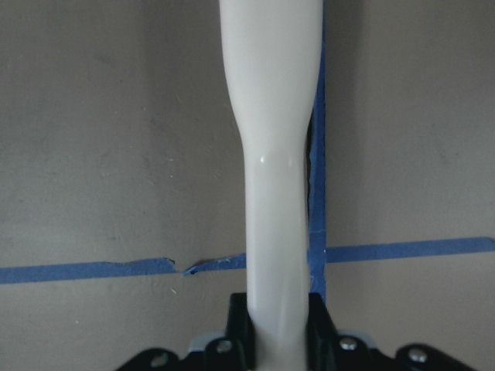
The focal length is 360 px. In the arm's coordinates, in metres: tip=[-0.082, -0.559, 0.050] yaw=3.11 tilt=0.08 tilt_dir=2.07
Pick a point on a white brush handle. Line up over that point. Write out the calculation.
White brush handle: pixel (271, 36)
Going straight down, the gripper lands at: (276, 317)
Gap right in the image ~ -0.002 m
Gap up in the image ~ 0.120 m
Image right, in the arm's axes = (cos(yaw), sin(yaw)) = (cos(3.11), sin(3.11)) = (-1.000, 0.032)
Image up, in the arm's axes = (-sin(yaw), cos(yaw)) = (-0.032, -1.000)
Move = gap right * image right + gap up * image up = -0.002 * (-1.000, 0.032) + 0.120 * (-0.032, -1.000) = (-0.002, -0.120) m
New position = tip + move = (-0.082, -0.559) + (-0.002, -0.120) = (-0.084, -0.679) m
Length of the move = sqrt((-0.002)**2 + (-0.120)**2) = 0.120 m
Already lined up (within 0.02 m)? 0.120 >= 0.02, so no
